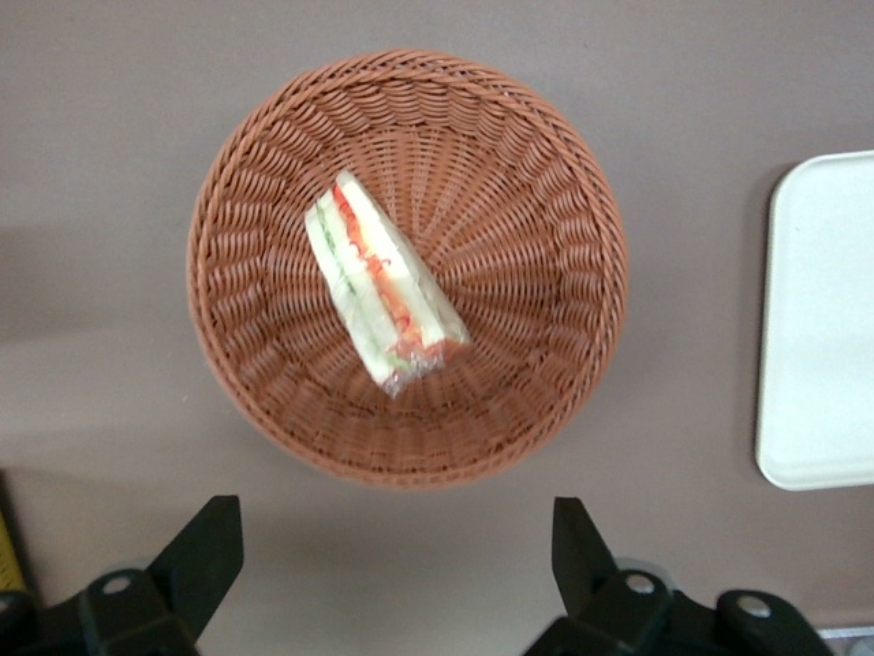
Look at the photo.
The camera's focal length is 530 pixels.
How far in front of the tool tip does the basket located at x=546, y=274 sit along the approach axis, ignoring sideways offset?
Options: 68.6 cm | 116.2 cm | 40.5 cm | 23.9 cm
23.9 cm
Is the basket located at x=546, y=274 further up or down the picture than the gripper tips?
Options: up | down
up
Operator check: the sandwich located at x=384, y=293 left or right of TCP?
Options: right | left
left
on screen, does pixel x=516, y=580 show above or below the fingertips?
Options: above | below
below
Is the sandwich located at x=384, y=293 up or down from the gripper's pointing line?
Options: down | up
up
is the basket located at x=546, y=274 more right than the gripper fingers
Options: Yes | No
Yes
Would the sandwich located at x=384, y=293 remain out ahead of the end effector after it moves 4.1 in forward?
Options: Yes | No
Yes
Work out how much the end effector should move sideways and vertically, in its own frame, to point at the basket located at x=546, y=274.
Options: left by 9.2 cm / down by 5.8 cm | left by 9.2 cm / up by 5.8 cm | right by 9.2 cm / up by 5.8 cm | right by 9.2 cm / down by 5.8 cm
right by 9.2 cm / up by 5.8 cm
